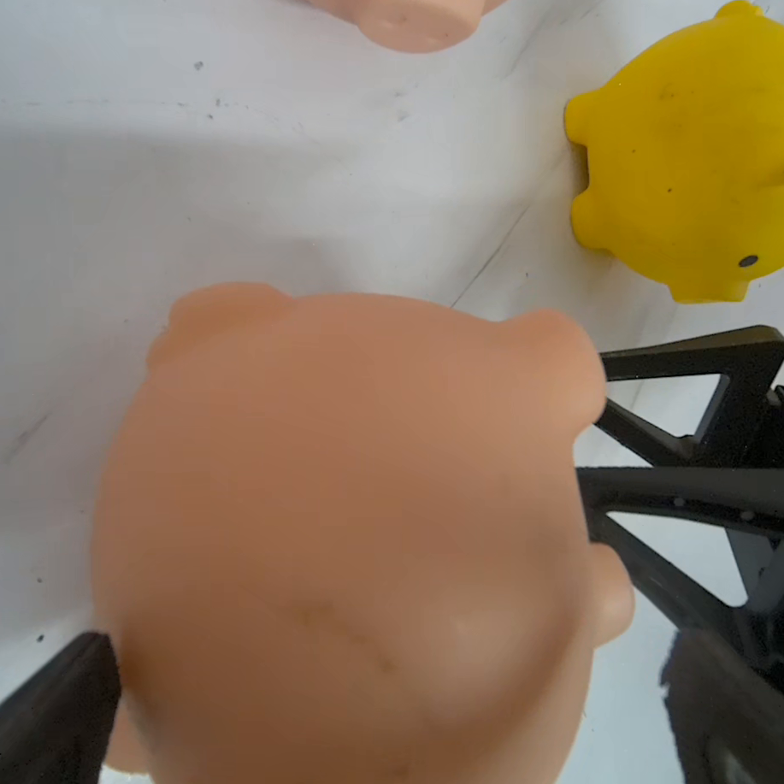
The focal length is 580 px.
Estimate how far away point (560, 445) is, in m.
0.103
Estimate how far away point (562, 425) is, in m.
0.104
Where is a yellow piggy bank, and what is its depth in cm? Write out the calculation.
Position in the image: (712, 128)
Edge pixels: (636, 58), (779, 268)
Size in pixels = √((779 − 636)² + (268 − 58)²) = 254 px
Physical size ≈ 10.6 cm
Distance = focal length × physical size ÷ size in pixels = 580 × 10.6 ÷ 254 = 24.2 cm
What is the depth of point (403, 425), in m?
0.091
